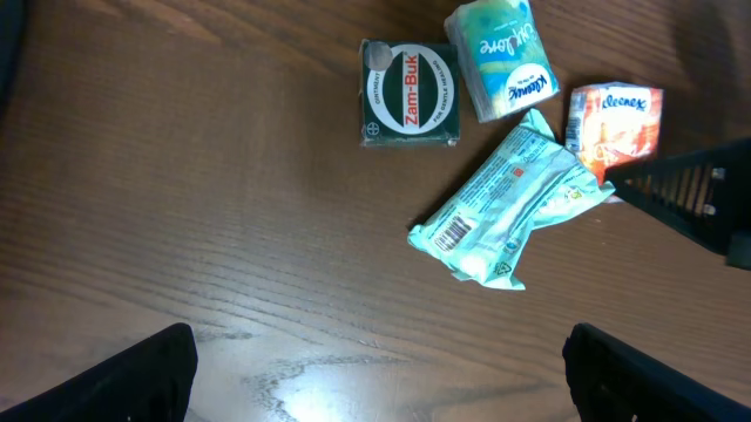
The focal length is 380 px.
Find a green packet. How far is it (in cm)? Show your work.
Pixel: (411, 70)
Edges: (410, 42), (410, 144)
Size in the image = 144 - 42 = 102 px
Actual size ≈ 6.3 cm
Depth = focal length · actual size / size in the image = 380 · 6.3 / 102 = 23.5 cm
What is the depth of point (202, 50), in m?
0.24
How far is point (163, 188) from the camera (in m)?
0.24
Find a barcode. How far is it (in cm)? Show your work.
Pixel: (458, 230)
Edges: (440, 248), (464, 221)
Size in the image = √((464 - 440)² + (248 - 221)²) = 36 px
Actual size ≈ 2.3 cm
Depth = focal length · actual size / size in the image = 380 · 2.3 / 36 = 24.3 cm
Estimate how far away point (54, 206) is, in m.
0.23
